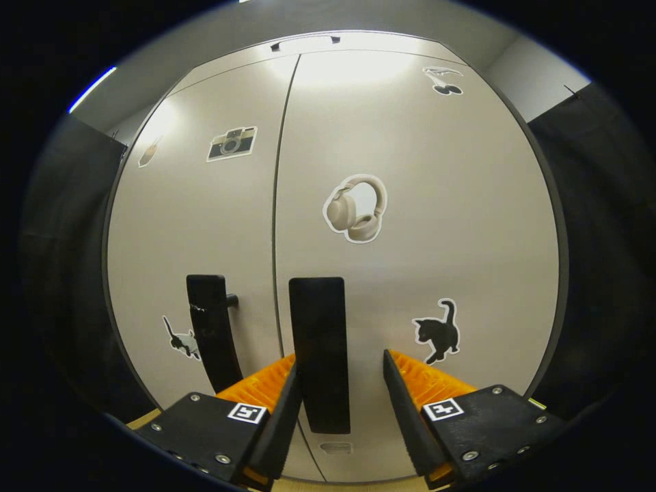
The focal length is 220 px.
The distance between the camera and the point at x=390, y=167 comes out to 0.15 metres.
The point at x=221, y=296 is at a depth of 0.12 metres.
The point at x=387, y=162 lies at a distance from the point at x=203, y=370 of about 0.26 metres.
The straight-line distance between the point at x=221, y=296 and the point at x=361, y=87 is 0.24 metres.
The scene depth at the point at x=203, y=370 is 0.15 metres.
The point at x=352, y=394 is at a depth of 0.13 metres.
